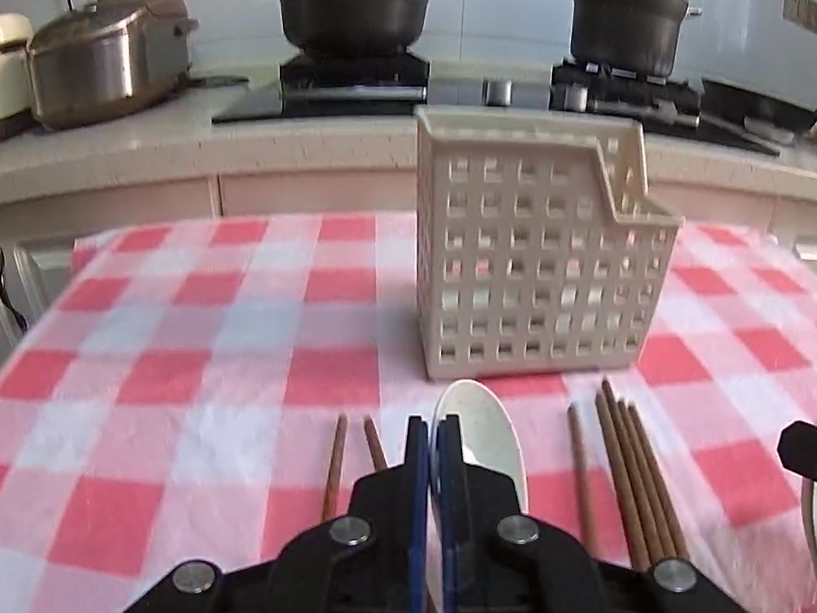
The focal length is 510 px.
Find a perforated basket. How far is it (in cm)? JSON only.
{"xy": [535, 246], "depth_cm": 25.6}
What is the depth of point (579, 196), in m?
0.243
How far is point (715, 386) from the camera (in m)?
0.299
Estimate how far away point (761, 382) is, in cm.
30.4
